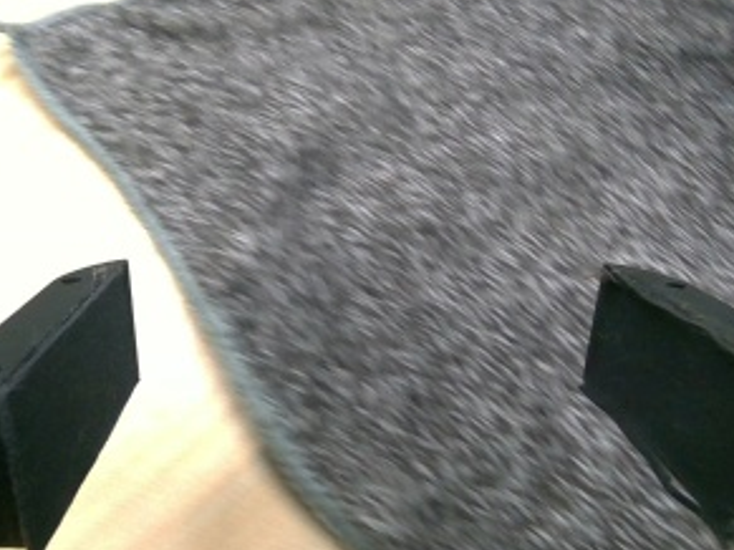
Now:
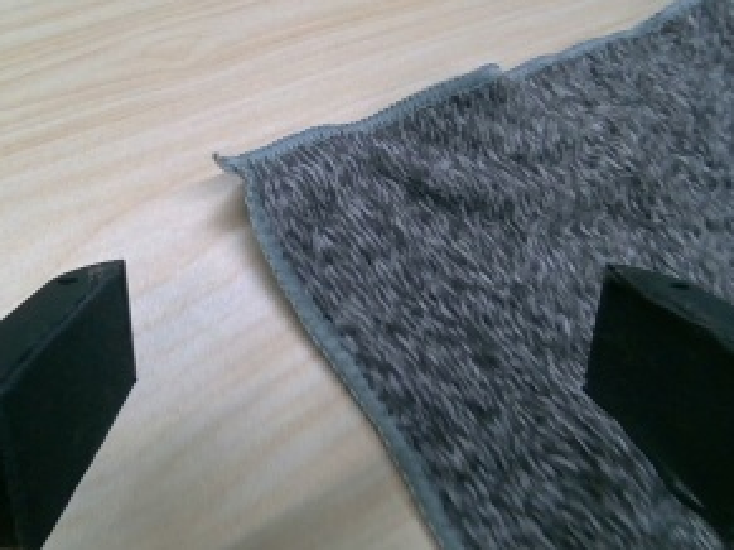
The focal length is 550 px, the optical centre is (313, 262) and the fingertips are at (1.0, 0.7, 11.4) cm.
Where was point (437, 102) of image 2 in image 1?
out of view
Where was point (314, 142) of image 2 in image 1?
[74, 13]
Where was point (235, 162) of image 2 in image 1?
[8, 29]
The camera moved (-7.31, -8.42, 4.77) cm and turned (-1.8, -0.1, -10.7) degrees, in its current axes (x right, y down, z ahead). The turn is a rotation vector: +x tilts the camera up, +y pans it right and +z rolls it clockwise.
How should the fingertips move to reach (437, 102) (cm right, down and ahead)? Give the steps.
Same point in image 1: out of view, so can't triangulate
Estimated depth ≈ 17.3 cm
Right of the camera = (x - centre x) · depth / focal length = (437 - 313) · 17.3 / 550 = 3.9 cm
Down from the camera = (y - centre y) · depth / focal length = (102 - 262) · 17.3 / 550 = -5.0 cm
From the fingertips = (right, down, depth) - fingertips = (3.9, -5.0, 17.3) - (1.0, 0.7, 11.4) = (2.9, -5.7, 5.9) cm
If I closed now, would that point be between the fingertips? no
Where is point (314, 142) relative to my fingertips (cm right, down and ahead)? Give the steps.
Same point in image 1: (74, 13)
Lens distortion: small
Without the rotation = (74, 13) rotated by (1.8, 0.1, 10.7) degrees = (124, -49)
Disparity in y = -49 - 142 = -191 px
Pixels from centre = -49 - 262 = -311 px
Depth = (focal length · move down - pixels from centre · move ahead) / disparity = (550 · (-8.42) - (-311) · 4.77) / (-191) = (-4631 - (-1483.47)) / (-191) = -3147.53 / (-191) = 16.5 cm
Right of the camera = (x - centre x) · depth / focal length = (314 - 313) · 16.5 / 550 = 0.0 cm
Down from the camera = (y - centre y) · depth / focal length = (142 - 262) · 16.5 / 550 = -3.6 cm
From the fingertips = (right, down, depth) - fingertips = (0.0, -3.6, 16.5) - (1.0, 0.7, 11.4) = (-1.0, -4.3, 5.1) cm
If I closed now, would that point be between the fingertips? no
